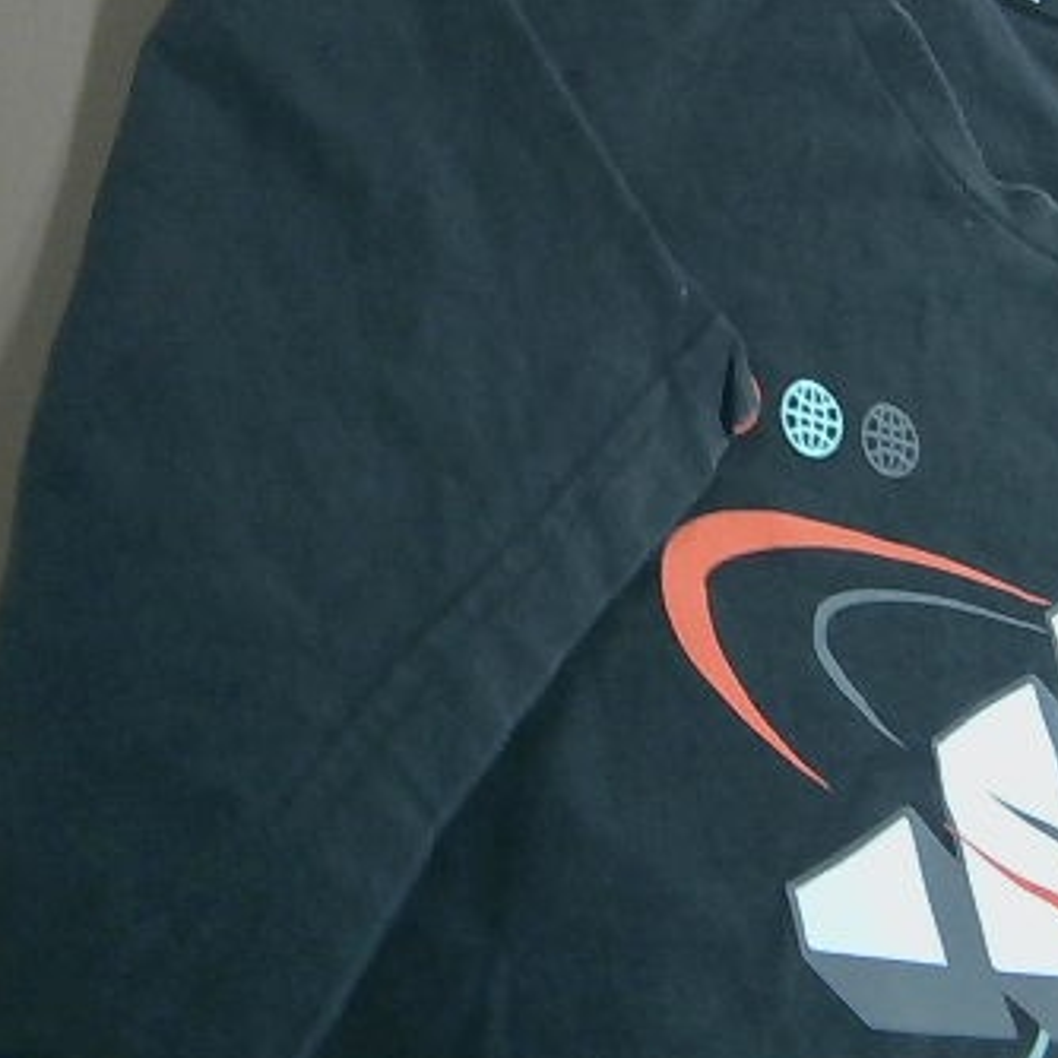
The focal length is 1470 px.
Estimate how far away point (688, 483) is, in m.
0.311
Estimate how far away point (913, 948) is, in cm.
31.4
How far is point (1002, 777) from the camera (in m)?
0.339
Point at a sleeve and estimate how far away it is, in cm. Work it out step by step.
Position in the image: (388, 375)
Endpoints: (58, 346), (664, 532)
Size in pixels = sqrt((664 - 58)**2 + (532 - 346)**2) = 634 px
Real size ~ 12.2 cm
Distance from the camera = focal length * real size / size in pixels = 1470 * 12.2 / 634 = 28.3 cm
